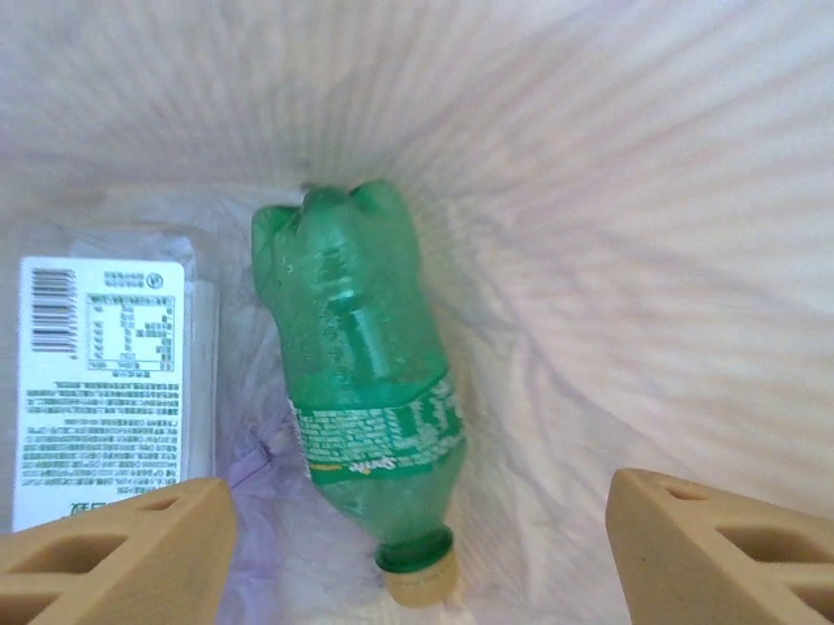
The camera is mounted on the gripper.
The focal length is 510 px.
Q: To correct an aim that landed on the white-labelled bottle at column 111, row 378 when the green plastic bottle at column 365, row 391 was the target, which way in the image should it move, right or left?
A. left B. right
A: B
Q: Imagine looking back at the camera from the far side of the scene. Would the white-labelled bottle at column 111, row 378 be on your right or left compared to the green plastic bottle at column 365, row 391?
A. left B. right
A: B
